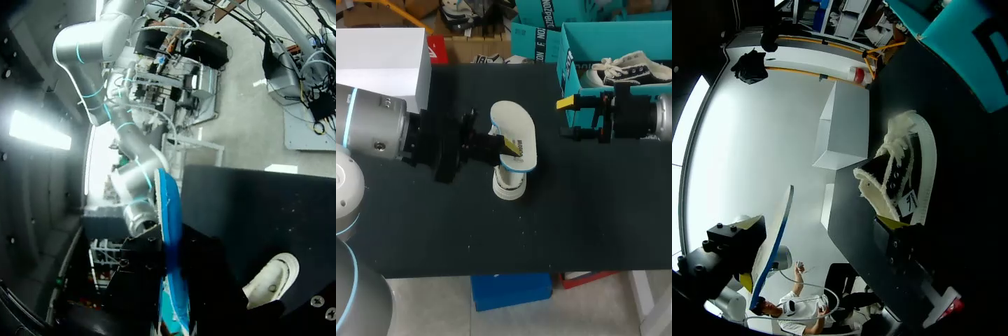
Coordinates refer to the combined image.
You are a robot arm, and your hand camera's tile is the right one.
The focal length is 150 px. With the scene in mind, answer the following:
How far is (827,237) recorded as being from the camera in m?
1.60

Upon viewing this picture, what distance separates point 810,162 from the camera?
1.64m

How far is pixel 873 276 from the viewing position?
0.984 ft

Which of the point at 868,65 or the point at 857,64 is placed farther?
the point at 857,64

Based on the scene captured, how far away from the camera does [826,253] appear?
1561mm

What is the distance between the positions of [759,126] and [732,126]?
379 millimetres

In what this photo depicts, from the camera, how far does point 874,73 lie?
170.9 centimetres

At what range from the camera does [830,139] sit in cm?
45.8

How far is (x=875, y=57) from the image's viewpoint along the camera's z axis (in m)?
1.63

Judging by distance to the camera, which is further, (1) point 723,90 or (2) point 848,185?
(1) point 723,90

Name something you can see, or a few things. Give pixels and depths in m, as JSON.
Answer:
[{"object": "shoe", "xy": [898, 175], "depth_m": 0.209}]

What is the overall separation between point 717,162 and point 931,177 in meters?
1.93

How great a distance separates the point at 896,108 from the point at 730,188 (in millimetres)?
1736

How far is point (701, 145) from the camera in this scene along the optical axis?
48.95 inches

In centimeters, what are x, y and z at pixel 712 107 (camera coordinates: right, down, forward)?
(-172.3, -85.3, 132.6)

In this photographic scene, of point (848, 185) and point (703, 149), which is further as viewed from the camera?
point (703, 149)

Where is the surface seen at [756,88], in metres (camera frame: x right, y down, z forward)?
(-1.085, -1.089, 1.550)

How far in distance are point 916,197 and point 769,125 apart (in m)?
1.74
